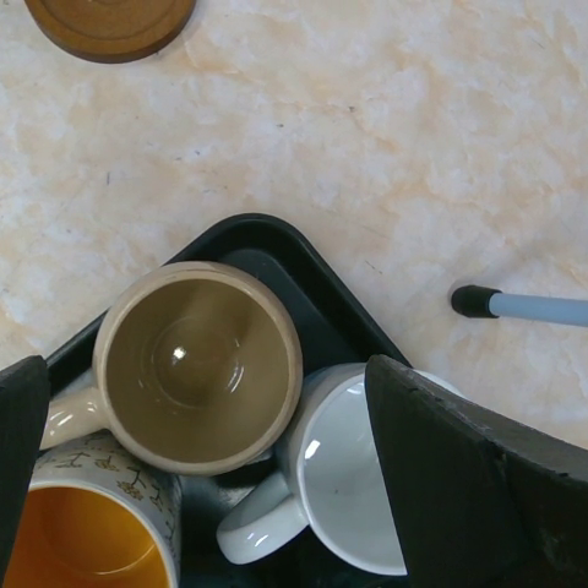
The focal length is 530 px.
### If an outpainting tool extended the scene outward past the beige cup, away from the white mug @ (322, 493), which border would grow, right or left?
Left.

### Which vertical edge of the picture, left or right, is nearest to the beige cup?
Left.

### Relative to the white mug, which way, left or right in the camera view, is the gripper's sideways misalignment?
Left.

